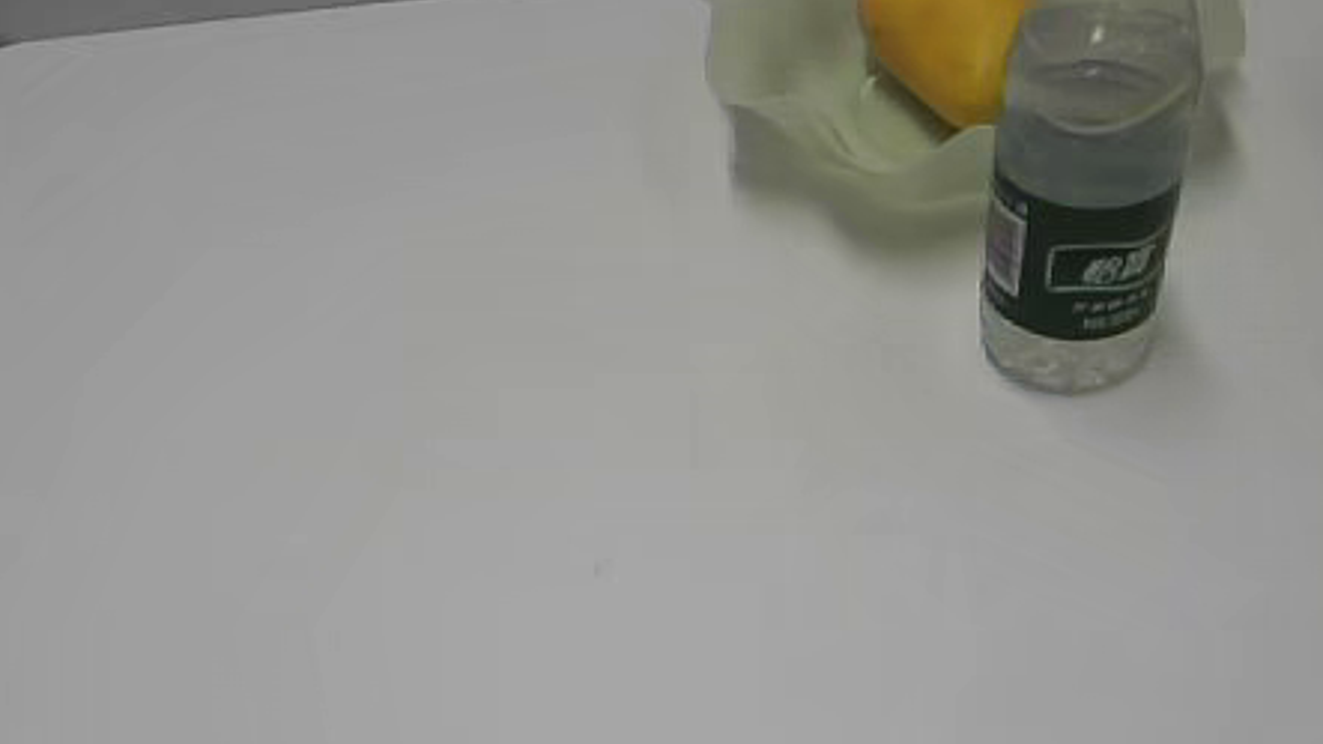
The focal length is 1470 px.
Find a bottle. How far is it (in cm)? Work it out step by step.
Position in the image: (1091, 165)
Endpoints: (1004, 110), (1189, 141)
Span in pixels = √((1189 − 1004)² + (141 − 110)²) = 188 px
True span ≈ 5.5 cm
Depth = focal length × true span ÷ span in pixels = 1470 × 5.5 ÷ 188 = 43.0 cm
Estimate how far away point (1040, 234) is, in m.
0.449
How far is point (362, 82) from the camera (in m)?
0.640
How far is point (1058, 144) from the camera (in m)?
0.427
